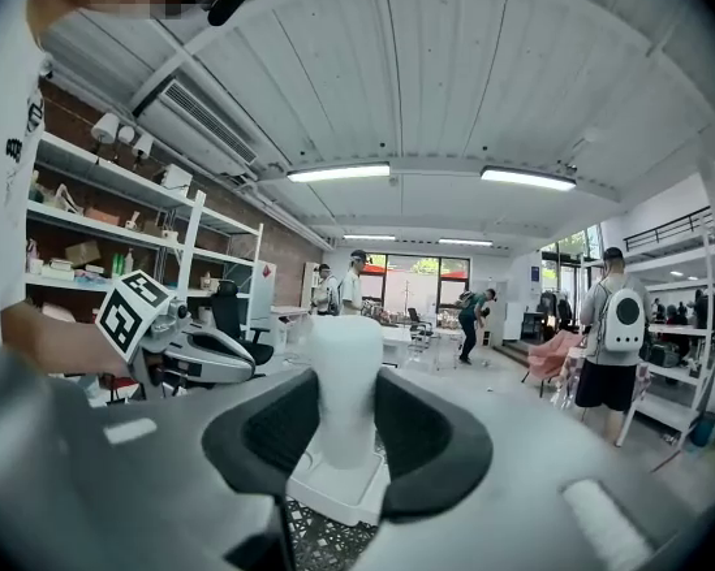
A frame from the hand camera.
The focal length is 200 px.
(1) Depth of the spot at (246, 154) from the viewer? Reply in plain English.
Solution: Maybe 1.69 meters.
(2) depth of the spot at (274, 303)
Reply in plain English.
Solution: Estimated at 3.65 meters.
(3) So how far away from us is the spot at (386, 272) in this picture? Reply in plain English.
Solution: Maybe 4.92 meters.
